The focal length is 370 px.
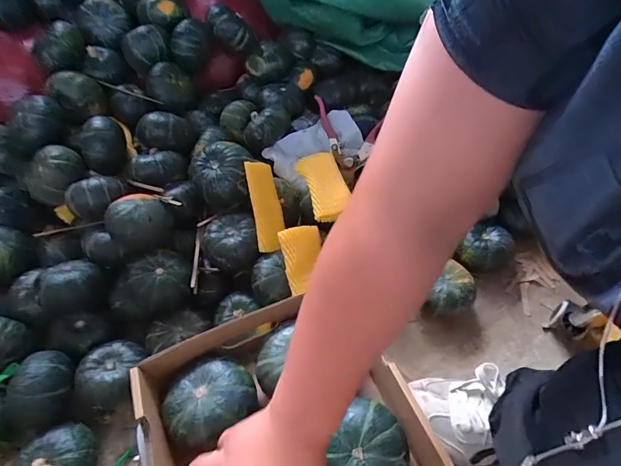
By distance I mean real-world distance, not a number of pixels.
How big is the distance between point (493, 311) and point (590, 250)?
0.48m

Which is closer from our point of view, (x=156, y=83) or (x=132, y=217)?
(x=132, y=217)

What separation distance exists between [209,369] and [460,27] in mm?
389

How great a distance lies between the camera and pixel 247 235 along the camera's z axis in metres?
0.57

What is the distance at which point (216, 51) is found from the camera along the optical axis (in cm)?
74.4

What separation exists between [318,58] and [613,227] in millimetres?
797

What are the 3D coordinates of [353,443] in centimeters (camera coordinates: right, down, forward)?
(4.1, 20.4, 35.9)

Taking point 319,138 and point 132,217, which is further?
point 319,138

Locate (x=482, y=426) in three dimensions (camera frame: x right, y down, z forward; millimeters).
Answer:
(203, 229, 439)

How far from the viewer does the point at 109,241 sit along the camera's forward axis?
0.55m

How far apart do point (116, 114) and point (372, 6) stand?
591 mm

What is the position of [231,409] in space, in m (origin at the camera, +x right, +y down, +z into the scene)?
(-0.082, 0.182, 0.384)

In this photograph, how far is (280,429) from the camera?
0.29 meters

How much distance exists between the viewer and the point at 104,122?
1.975 feet

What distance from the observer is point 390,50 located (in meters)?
0.84

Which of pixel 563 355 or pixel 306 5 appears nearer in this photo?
pixel 563 355

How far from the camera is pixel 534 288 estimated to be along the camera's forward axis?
63.2 centimetres

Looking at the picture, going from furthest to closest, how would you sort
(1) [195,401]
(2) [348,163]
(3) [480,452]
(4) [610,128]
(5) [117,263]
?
1. (2) [348,163]
2. (5) [117,263]
3. (3) [480,452]
4. (1) [195,401]
5. (4) [610,128]

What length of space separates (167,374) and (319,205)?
30.6 cm

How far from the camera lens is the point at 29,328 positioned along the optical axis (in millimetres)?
544

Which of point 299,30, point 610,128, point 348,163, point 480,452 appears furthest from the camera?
point 299,30

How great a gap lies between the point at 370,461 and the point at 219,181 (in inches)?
16.88

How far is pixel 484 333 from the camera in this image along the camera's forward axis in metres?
0.60
